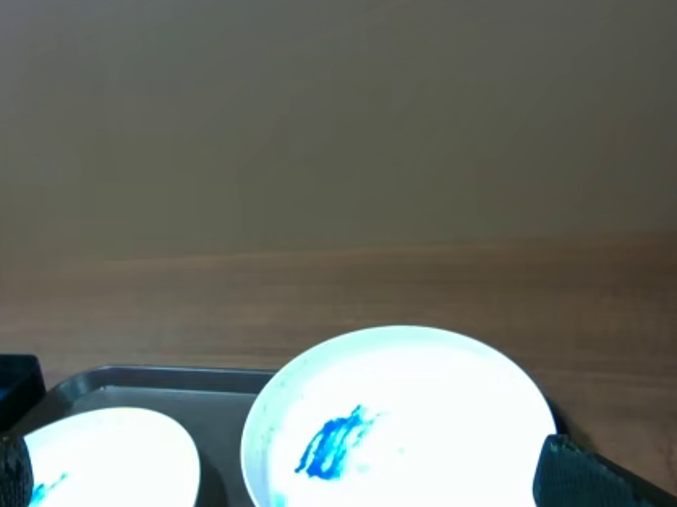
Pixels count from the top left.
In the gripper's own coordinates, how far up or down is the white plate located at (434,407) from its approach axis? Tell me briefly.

It's 6.3 inches down.

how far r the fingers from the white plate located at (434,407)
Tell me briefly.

roughly 11.1 inches

